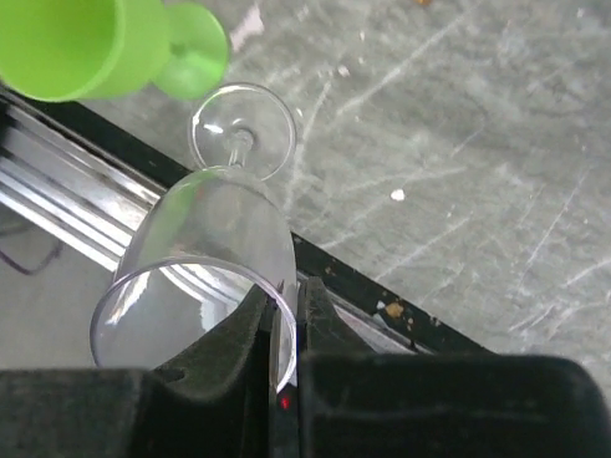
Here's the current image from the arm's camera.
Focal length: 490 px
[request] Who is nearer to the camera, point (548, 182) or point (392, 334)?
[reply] point (548, 182)
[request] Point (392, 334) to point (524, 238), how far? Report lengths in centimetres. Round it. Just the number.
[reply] 14
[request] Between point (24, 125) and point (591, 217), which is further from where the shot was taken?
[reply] point (24, 125)
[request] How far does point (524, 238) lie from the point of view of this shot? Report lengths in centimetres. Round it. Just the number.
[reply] 38
